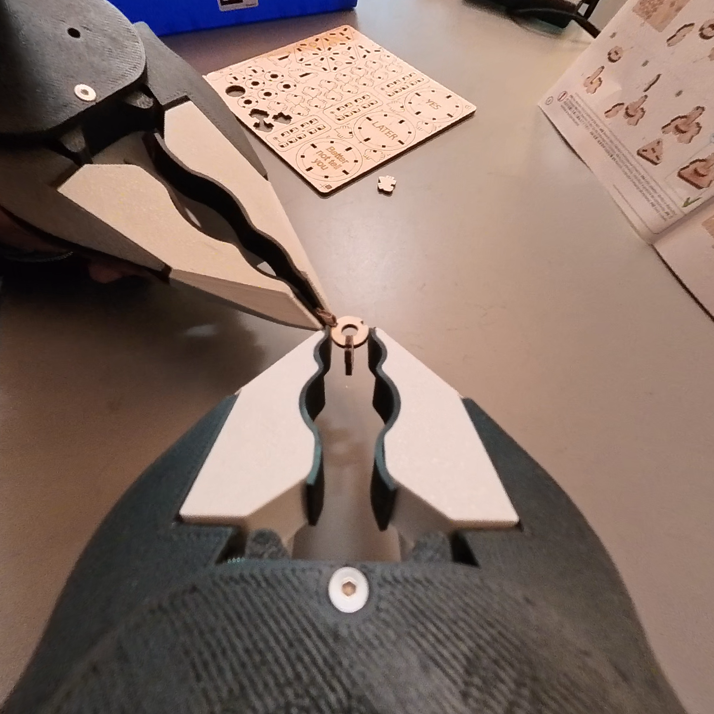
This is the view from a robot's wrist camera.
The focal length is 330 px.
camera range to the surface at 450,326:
21.5 centimeters
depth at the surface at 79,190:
11.0 centimeters
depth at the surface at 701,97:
22.9 centimeters
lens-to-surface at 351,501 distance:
16.8 centimeters
